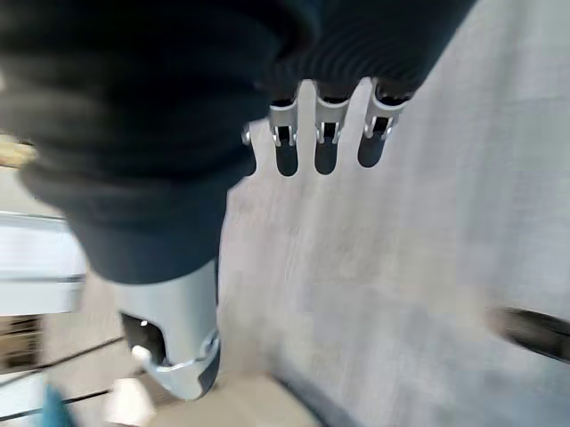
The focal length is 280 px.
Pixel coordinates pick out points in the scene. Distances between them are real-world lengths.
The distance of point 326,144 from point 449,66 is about 0.636 m.
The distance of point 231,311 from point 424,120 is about 0.926 m.
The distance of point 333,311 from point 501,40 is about 0.694 m.
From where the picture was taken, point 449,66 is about 0.604 m away.
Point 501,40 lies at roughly 0.538 m from the camera.
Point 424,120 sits 0.632 m from the camera.
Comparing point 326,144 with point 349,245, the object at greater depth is point 349,245.
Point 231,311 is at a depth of 1.139 m.
